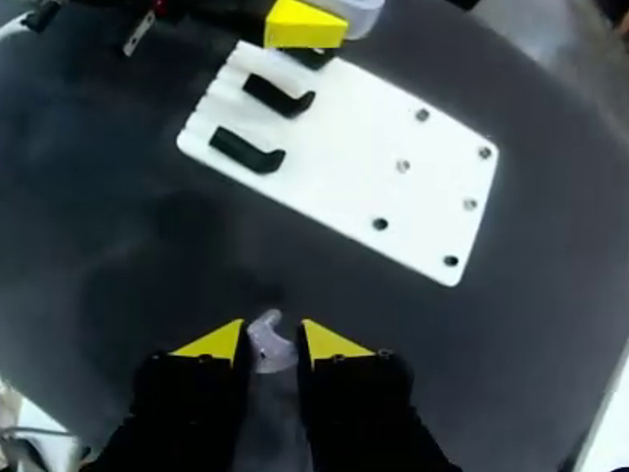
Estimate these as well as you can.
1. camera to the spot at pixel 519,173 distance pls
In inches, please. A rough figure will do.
13 inches
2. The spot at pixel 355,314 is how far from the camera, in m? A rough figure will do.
0.29 meters
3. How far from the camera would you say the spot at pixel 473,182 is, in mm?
308 millimeters
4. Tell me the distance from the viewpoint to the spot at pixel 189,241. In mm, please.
278 millimeters
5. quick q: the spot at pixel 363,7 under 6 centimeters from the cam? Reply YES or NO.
NO
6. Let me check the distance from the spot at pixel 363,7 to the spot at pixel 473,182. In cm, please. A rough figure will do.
23 centimeters
